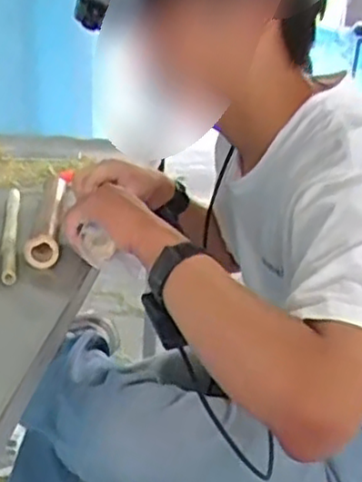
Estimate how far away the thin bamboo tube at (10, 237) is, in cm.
89.6
